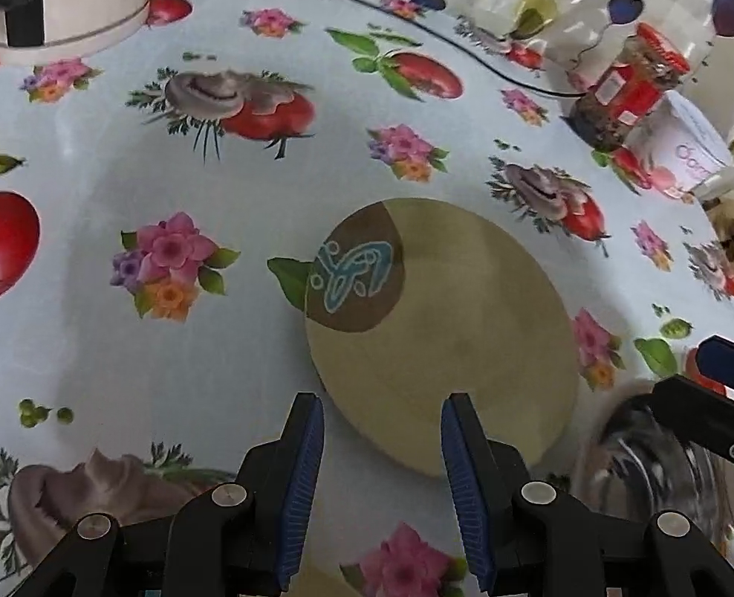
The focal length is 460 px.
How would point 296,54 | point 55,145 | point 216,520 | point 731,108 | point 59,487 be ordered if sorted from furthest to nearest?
point 731,108 → point 296,54 → point 55,145 → point 59,487 → point 216,520

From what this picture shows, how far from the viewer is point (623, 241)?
1.102 ft

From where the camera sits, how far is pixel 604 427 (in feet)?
0.605

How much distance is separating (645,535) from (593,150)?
427 millimetres

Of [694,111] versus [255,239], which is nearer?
[255,239]

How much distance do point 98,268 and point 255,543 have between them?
0.546 ft

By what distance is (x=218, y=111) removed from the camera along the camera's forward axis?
0.253m

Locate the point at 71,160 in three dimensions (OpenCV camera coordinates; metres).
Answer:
(-0.161, -0.074, 0.203)

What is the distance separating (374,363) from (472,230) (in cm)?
10.1

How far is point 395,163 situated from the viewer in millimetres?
279

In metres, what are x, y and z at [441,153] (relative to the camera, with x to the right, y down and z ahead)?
(0.051, -0.099, 0.301)

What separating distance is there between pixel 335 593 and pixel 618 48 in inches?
21.91

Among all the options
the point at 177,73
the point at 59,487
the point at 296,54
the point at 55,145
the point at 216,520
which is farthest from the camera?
the point at 296,54

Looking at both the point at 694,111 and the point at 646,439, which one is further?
the point at 694,111

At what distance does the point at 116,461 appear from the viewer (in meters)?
0.150

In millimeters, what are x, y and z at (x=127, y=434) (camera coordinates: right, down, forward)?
(-94, 54, 157)

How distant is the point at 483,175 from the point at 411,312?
14.0 centimetres

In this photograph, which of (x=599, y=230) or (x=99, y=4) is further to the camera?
(x=599, y=230)

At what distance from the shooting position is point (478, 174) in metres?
0.304

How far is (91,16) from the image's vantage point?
22.5 cm

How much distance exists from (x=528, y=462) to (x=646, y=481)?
0.094 meters

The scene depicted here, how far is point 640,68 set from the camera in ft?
1.045

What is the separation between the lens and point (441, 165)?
294 mm
